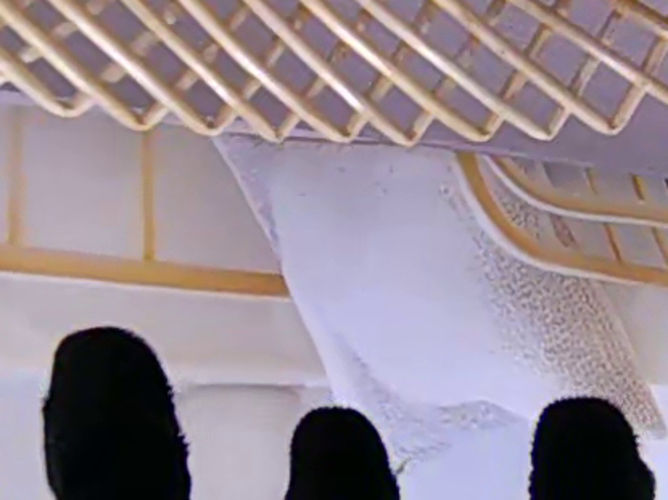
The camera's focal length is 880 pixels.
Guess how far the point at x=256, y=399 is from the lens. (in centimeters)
37.1 centimeters
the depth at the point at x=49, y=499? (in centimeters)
31.9 centimeters
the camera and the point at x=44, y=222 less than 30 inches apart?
yes
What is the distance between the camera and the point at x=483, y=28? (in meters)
0.207 meters
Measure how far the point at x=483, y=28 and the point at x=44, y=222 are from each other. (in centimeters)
21.6 centimeters
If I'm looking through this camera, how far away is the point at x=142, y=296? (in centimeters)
36.4 centimeters
